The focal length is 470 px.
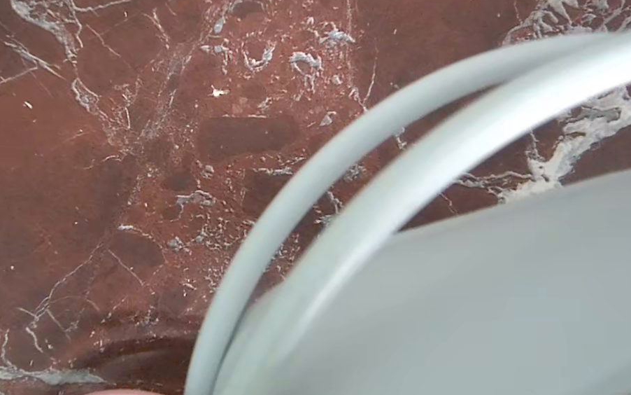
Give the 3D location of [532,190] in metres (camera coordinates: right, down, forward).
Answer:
(0.109, -0.005, 0.284)

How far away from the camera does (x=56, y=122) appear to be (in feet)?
0.728

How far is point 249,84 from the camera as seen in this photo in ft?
0.802

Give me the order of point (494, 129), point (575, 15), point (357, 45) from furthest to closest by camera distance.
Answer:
point (575, 15) → point (357, 45) → point (494, 129)

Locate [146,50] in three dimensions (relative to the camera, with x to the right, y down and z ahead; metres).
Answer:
(-0.088, -0.072, 0.230)

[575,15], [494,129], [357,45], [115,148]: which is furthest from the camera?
[575,15]

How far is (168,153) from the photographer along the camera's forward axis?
0.237 m

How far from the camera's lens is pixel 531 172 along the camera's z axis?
0.928 ft

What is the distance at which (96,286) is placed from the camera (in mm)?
233

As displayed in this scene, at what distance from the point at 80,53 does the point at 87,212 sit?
0.259 ft

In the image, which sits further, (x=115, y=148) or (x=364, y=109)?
(x=364, y=109)

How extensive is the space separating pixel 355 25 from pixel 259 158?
83 millimetres

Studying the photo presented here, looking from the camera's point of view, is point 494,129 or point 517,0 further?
point 517,0

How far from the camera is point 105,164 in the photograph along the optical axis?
23.0 cm

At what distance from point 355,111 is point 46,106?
164 millimetres

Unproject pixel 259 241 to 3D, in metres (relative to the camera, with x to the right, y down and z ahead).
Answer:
(-0.009, 0.006, 0.072)

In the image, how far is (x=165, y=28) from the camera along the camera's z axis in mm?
232

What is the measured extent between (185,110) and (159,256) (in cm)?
7.4

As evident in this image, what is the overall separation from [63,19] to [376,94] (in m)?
0.170

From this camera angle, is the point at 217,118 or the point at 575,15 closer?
the point at 217,118

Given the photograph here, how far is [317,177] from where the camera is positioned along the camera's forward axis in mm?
73

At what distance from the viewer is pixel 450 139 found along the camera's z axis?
0.066 meters

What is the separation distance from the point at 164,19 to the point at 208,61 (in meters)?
0.031
